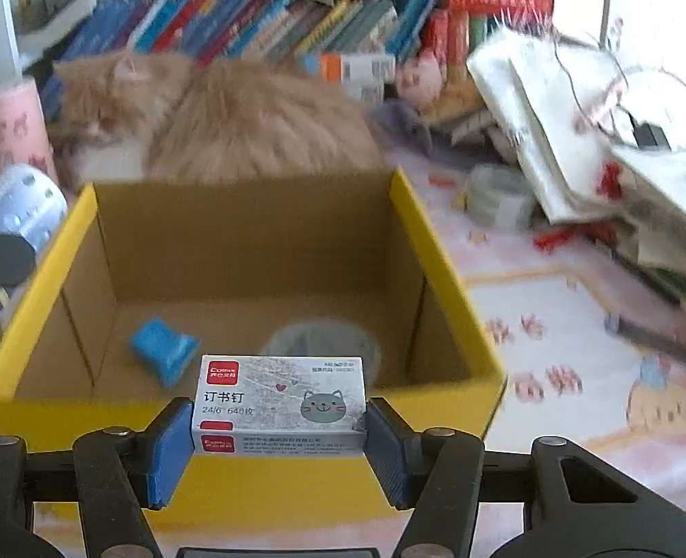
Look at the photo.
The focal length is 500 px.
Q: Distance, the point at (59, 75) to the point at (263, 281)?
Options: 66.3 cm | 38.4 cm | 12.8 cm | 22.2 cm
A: 38.4 cm
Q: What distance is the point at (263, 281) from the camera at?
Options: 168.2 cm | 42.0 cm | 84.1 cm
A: 42.0 cm
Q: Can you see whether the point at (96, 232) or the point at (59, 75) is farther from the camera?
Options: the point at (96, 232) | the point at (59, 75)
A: the point at (59, 75)
